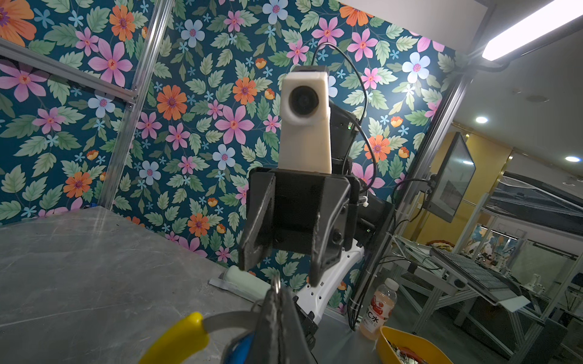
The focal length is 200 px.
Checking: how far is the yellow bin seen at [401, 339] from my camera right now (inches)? 27 in.
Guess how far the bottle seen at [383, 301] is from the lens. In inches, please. 26 in.
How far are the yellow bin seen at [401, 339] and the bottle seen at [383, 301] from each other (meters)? 0.14 m.
